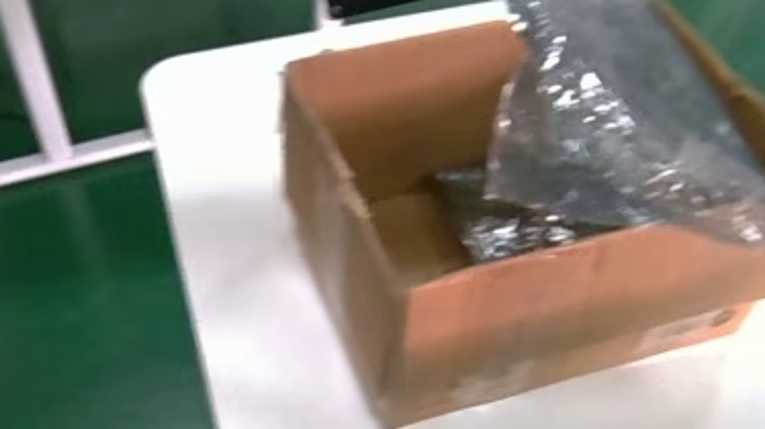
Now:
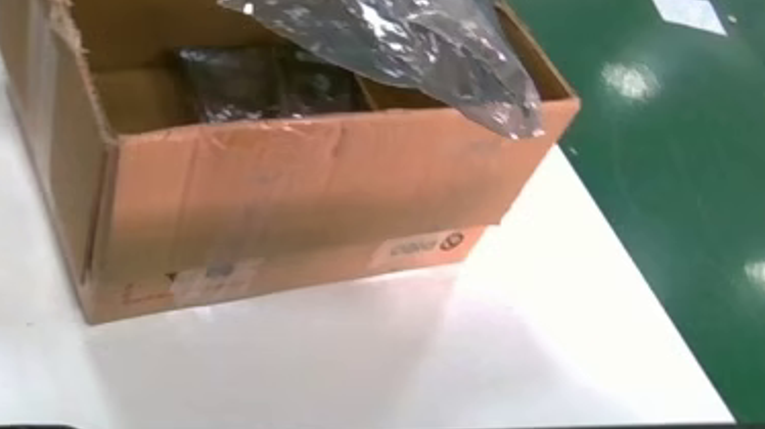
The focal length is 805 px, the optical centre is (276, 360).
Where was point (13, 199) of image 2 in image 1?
[312, 327]
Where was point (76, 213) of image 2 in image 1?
[371, 343]
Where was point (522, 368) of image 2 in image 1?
out of view
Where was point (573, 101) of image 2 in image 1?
out of view
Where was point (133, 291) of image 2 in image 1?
[422, 400]
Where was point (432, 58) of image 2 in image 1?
[677, 203]
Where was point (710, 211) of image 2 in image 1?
out of view
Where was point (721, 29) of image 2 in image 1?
out of view
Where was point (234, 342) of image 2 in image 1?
out of view
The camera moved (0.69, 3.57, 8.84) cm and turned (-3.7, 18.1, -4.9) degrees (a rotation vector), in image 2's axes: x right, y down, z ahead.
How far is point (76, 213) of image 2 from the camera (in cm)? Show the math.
Match in image 1: (371, 343)
Lens distortion: small
With the camera's turn undone = (371, 343) rotated by (3.7, -18.1, 4.9) degrees = (118, 287)
Shift in y = 287 - 213 = 74 px
Pixels from centre = 287 - 360 = -73 px
Depth = (focal length * move down - pixels from centre * move ahead) / shift = (805 * 3.57 - (-73) * 8.84) / 74 = (2873.85 - (-645.32)) / 74 = 3519.17 / 74 = 47.6 cm
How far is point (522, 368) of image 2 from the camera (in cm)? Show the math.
Match in image 1: out of view, so can't triangulate
Estimated depth ~ 59.5 cm
